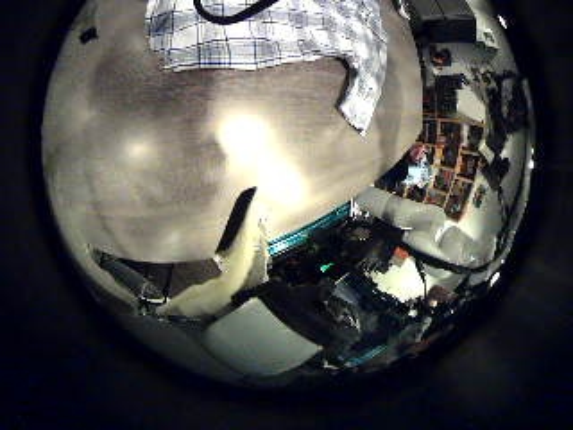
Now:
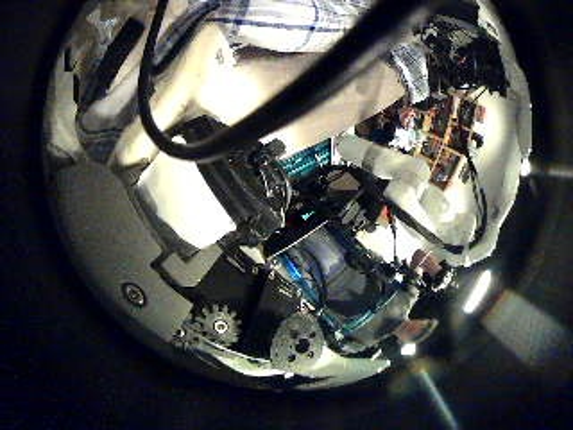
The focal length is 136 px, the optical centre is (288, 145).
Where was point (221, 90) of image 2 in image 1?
[260, 165]
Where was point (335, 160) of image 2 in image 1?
[355, 211]
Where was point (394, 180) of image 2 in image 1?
[414, 230]
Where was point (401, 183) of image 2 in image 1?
[421, 233]
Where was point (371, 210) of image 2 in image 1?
[385, 251]
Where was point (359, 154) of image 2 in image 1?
[378, 207]
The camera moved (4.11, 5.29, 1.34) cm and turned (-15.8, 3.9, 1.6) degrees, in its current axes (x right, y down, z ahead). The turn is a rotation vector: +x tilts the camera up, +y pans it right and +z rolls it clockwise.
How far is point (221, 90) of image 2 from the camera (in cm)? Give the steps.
In image 1: (260, 165)
Lens distortion: too large to triangulate
Depth by eye ≈ 16.5 cm
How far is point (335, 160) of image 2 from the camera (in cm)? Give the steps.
In image 1: (355, 211)
Lens distortion: too large to triangulate
Depth by eye ≈ 50.3 cm
